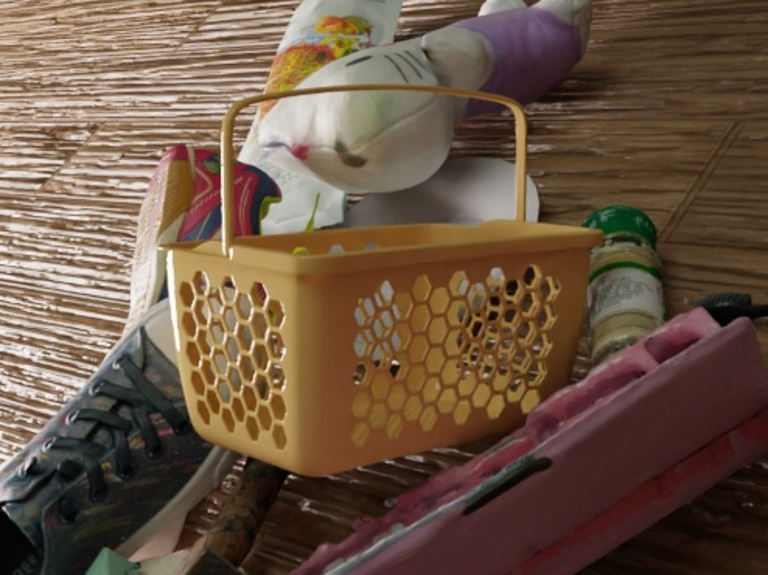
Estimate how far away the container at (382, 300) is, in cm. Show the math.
Opposite edges: (166, 277), (588, 277)
Actual span ≈ 19.9 cm
Span in pixels = 588 − 166 = 422 px
Focal length ≈ 1430 px
Depth = focal length × actual span ÷ span in pixels = 1430 × 19.9 ÷ 422 = 67.4 cm
